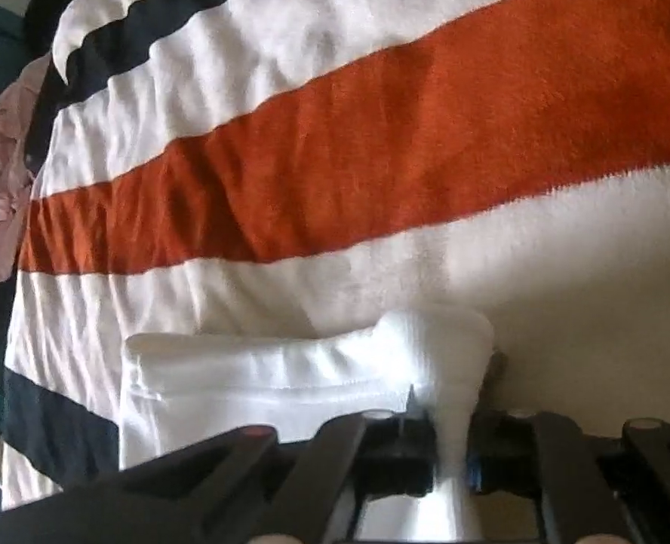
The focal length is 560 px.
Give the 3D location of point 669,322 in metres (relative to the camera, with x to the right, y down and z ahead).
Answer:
(0.081, 0.013, 0.119)

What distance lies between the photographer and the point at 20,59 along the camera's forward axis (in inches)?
64.73

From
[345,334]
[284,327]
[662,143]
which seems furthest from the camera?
[284,327]

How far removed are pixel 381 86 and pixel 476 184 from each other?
0.074 m

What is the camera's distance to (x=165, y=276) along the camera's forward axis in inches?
13.31

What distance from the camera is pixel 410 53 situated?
213mm

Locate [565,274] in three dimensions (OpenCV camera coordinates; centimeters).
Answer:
(6.2, 0.1, 14.4)

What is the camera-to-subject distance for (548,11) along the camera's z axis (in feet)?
0.537

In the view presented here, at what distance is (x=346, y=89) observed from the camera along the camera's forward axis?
240 millimetres

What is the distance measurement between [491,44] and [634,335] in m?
0.113

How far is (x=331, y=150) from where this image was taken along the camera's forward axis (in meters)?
0.241

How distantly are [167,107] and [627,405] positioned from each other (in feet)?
1.179

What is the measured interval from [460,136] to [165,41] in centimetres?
34.0

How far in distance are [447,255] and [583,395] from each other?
6.5cm

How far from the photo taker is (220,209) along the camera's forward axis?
0.306 m

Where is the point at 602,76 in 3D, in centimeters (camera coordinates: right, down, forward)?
(7.6, -5.8, 14.4)

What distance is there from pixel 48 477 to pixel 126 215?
278mm

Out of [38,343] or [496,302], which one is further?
[38,343]

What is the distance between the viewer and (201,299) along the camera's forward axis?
0.293m

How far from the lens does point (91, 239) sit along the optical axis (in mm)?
473

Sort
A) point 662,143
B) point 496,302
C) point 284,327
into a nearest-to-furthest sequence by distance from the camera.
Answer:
point 662,143, point 496,302, point 284,327

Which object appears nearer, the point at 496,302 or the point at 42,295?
the point at 496,302

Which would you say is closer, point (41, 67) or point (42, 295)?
point (42, 295)
